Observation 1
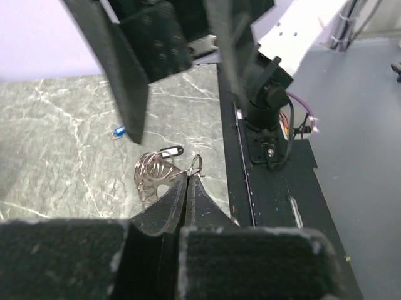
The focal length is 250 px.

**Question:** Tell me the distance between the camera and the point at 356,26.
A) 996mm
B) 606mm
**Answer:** B)

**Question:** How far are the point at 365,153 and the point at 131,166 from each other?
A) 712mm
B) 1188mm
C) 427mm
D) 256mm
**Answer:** C)

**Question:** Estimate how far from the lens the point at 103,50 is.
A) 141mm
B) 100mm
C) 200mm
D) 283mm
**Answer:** A)

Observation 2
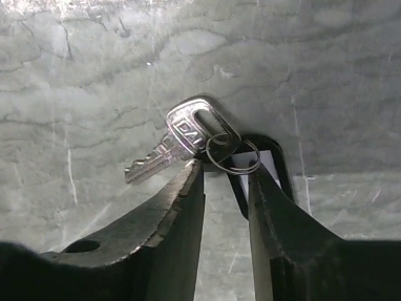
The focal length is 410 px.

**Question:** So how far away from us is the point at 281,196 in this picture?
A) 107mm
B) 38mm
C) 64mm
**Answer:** A)

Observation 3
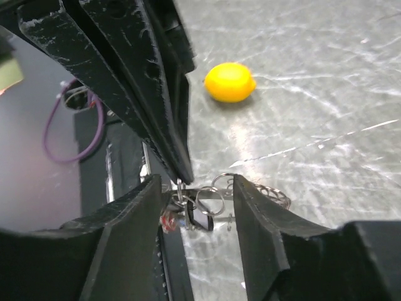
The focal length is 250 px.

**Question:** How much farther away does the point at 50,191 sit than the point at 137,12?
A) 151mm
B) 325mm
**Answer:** B)

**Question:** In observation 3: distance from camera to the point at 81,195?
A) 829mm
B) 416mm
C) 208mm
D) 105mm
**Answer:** B)

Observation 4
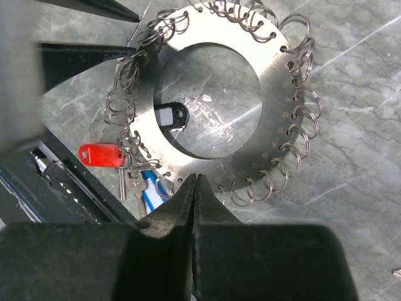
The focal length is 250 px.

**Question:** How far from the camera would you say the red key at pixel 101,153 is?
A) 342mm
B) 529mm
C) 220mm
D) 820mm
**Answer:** C)

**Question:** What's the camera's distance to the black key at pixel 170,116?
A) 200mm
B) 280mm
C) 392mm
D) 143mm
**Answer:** A)

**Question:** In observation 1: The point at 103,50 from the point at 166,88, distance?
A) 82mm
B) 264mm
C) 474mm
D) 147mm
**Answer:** C)

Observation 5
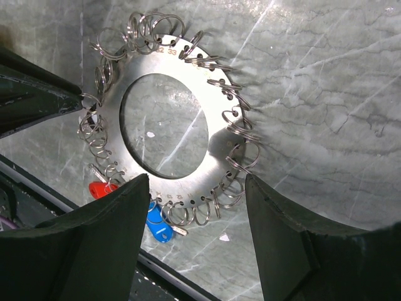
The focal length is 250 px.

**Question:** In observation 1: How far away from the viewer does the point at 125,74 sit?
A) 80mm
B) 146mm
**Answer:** B)

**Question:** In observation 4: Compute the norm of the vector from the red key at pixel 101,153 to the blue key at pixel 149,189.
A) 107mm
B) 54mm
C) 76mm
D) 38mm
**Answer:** B)

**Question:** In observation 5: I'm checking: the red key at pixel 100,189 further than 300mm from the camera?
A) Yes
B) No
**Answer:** B)

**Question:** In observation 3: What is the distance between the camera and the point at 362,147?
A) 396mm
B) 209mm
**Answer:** A)

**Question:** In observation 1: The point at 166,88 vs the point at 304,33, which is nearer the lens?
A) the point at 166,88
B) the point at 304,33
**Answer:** B)

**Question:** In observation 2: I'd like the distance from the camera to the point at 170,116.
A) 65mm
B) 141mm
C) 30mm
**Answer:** B)

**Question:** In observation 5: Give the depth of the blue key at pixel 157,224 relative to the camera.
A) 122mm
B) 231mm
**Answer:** B)

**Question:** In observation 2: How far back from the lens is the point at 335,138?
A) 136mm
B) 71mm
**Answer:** A)

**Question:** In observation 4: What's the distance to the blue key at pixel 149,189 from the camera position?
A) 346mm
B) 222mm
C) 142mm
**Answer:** B)

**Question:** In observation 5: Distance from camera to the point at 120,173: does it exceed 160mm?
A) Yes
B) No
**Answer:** A)

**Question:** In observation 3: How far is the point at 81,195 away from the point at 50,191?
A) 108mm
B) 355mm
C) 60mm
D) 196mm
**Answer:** C)

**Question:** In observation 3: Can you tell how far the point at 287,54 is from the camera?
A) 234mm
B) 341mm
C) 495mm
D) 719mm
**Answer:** C)

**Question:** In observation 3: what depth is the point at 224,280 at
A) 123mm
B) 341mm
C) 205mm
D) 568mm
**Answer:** B)

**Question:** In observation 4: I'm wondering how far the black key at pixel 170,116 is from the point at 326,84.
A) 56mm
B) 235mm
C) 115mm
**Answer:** C)

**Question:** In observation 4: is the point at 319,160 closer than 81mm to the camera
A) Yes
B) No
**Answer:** B)

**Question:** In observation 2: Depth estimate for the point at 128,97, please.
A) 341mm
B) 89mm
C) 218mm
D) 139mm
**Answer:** D)

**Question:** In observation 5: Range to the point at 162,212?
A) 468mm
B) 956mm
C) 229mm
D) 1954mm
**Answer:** C)

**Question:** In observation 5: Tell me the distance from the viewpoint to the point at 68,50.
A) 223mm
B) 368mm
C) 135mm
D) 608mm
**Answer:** A)

